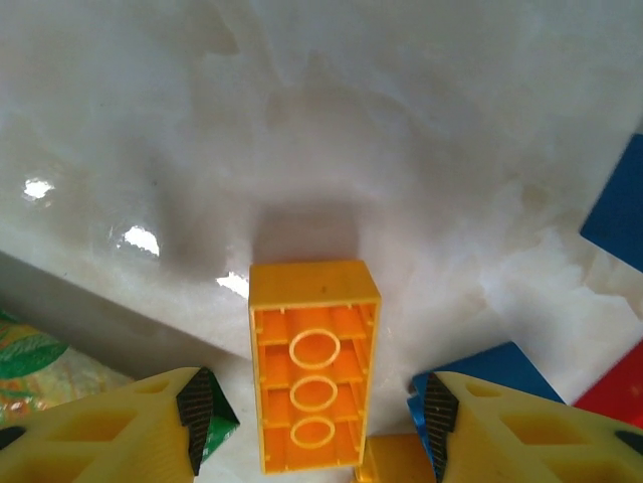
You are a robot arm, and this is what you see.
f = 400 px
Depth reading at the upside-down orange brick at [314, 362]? 4.0 in.
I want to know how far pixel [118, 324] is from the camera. 4.6 in.
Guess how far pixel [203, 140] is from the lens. 3.7 in.
